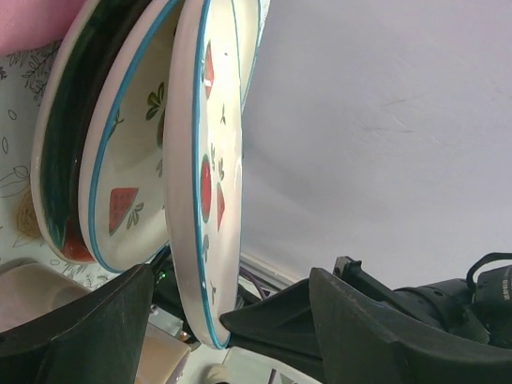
Distance from the fingertips to the plate @ (188, 149): 0.052m.
